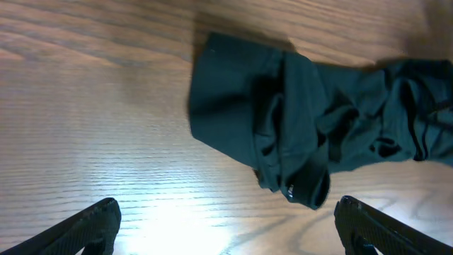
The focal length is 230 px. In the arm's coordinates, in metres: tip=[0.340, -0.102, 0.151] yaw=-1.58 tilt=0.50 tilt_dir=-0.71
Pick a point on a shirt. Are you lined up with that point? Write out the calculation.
Shirt: pixel (297, 120)
Spot straight below the gripper: (177, 147)
Offset right in the image ≈ 0.104 m
Offset up in the image ≈ 0.031 m
Image right, in the arm's axes = (cos(yaw), sin(yaw)) = (cos(-1.58), sin(-1.58)) = (-0.009, -1.000)
Image up, in the arm's axes = (-sin(yaw), cos(yaw)) = (1.000, -0.009)
Move = offset right × image right + offset up × image up = 0.104 × (-0.009, -1.000) + 0.031 × (1.000, -0.009) = (0.030, -0.104) m
Target = tip + move = (0.340, -0.102) + (0.030, -0.104) = (0.370, -0.206) m
Distance to move = √(0.030² + (-0.104)²) = 0.108 m
Lined up (within 0.02 m)? 0.108 ≥ 0.02, so no
